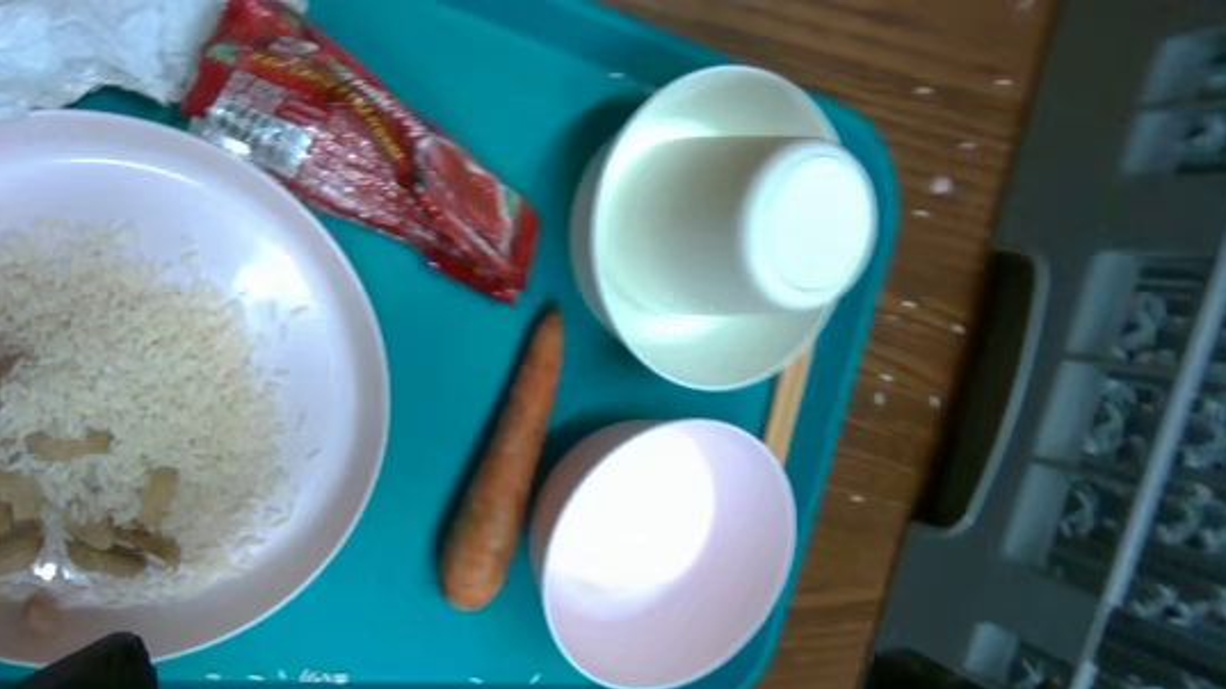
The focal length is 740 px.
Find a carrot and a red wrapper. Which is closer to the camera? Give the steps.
Carrot: at (480, 546), depth ≈ 29.6 cm
Red wrapper: at (288, 103), depth ≈ 24.3 cm
Comparison: 24.3 < 29.6
Closer: red wrapper
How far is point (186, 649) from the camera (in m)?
0.270
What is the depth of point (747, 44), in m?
0.321
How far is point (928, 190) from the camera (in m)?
0.374
